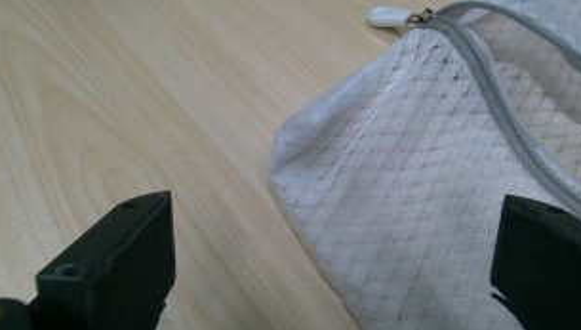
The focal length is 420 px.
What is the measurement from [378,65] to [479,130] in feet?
0.141

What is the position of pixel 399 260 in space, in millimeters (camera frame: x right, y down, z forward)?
(33, 29, 123)

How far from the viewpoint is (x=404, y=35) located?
0.531ft

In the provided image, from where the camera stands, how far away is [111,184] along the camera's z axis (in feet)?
0.465

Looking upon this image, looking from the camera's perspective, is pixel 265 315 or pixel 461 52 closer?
pixel 265 315

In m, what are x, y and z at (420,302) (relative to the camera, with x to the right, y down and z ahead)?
(0.037, 0.039, 0.117)

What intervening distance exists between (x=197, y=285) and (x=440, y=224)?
0.254ft

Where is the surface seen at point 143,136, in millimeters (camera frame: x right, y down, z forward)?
(-54, -10, 152)

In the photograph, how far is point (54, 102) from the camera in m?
0.162

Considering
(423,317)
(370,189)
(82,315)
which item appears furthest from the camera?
(370,189)

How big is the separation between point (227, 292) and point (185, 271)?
1.5 centimetres

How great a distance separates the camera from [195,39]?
178 mm

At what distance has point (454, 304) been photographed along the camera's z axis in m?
0.117

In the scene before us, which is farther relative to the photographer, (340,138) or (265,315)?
(340,138)

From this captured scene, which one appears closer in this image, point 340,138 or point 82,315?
point 82,315

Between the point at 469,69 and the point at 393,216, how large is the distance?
0.061 m

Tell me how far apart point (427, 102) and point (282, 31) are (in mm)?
69

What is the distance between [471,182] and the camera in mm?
137

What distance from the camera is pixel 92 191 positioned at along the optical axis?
0.140 meters

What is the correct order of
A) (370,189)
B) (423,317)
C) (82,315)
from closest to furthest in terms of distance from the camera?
(82,315)
(423,317)
(370,189)

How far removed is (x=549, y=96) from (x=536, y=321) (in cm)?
10.6

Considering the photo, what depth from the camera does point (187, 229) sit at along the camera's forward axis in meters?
0.132

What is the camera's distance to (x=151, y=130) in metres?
0.153
